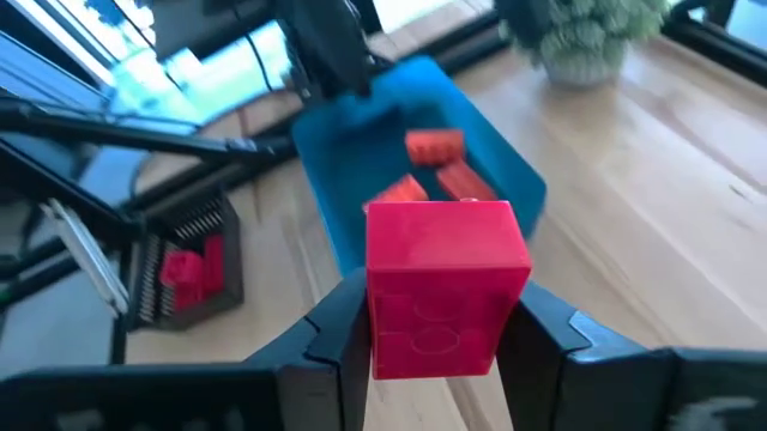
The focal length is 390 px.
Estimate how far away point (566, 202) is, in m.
0.381
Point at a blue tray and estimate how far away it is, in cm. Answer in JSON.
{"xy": [350, 131], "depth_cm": 51.1}
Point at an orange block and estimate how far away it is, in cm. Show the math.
Location: (435, 144)
Endpoints: (406, 147), (464, 147)
Size in pixels = 464 − 406 = 58 px
Real size ≈ 6.4 cm
Depth = focal length × real size / size in pixels = 390 × 6.4 / 58 = 43.0 cm
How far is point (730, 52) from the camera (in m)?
0.406
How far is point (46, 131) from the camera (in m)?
0.396
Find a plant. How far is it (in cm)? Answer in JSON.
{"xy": [581, 35], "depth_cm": 36.5}
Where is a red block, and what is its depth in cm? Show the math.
Location: (448, 259)
Endpoints: (367, 291), (521, 288)
Size in pixels = √((521 − 367)² + (291 − 288)²) = 154 px
Real size ≈ 3.1 cm
Depth = focal length × real size / size in pixels = 390 × 3.1 / 154 = 7.9 cm
